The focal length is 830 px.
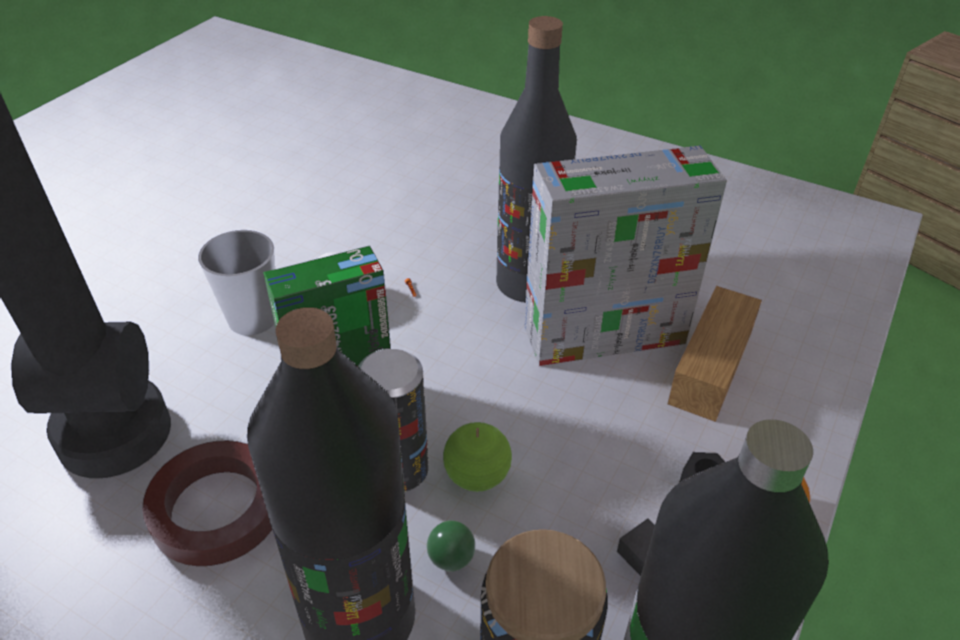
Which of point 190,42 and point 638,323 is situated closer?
point 638,323

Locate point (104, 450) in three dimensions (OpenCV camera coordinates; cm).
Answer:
(-32.6, 11.3, 71.8)

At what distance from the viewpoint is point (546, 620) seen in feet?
1.642

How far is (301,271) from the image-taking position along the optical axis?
2.255 feet

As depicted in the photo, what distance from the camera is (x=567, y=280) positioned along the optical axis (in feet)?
2.526

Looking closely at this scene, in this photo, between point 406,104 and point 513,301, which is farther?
point 406,104

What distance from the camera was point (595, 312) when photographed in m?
0.807

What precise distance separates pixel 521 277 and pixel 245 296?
0.287 m

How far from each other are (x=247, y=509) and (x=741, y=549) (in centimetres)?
43.6

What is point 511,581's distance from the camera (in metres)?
0.519

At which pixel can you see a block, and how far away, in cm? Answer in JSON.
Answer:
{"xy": [714, 353], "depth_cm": 79.3}

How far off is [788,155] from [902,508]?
1.218m

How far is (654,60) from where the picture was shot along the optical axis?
2853 millimetres

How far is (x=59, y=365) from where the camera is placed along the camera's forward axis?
2.177 ft

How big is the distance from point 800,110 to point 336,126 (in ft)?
6.264

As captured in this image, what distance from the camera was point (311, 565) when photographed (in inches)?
20.32

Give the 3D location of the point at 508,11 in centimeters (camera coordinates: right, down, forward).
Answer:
(10.8, -117.2, 314.2)

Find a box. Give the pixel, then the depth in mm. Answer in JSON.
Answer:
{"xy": [618, 251], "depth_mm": 759}

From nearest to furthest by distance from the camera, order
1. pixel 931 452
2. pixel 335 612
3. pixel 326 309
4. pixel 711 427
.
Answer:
pixel 335 612, pixel 326 309, pixel 711 427, pixel 931 452
